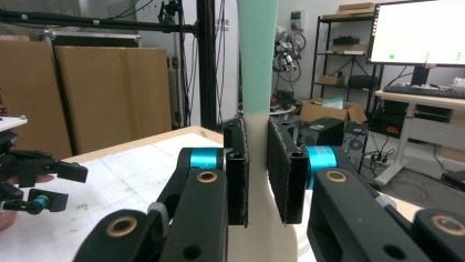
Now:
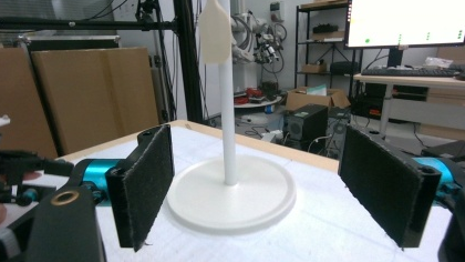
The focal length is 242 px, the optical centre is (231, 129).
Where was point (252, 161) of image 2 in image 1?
hidden
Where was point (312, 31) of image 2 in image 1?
[332, 42]
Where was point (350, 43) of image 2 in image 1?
[373, 58]
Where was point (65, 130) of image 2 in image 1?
[80, 125]
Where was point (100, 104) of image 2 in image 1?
[115, 102]
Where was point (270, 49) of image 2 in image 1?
[288, 58]
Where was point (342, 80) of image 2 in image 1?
[359, 94]
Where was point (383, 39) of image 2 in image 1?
[409, 56]
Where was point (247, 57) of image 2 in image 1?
hidden
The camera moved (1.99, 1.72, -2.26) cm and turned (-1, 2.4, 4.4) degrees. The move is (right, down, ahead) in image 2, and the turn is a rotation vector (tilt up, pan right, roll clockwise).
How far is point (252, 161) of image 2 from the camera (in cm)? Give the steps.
Match in image 1: hidden, so can't triangulate
Depth by eye ≈ 46.7 cm
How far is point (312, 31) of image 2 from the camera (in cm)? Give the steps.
Match in image 1: (332, 42)
Lens distortion: small
Corrected for the turn = (332, 42) rotated by (1, -2.4, -4.4) degrees = (314, 32)
Disparity in x = 314 − 312 = 2 px, too small to triangulate
Depth by eye ≈ 301.9 cm
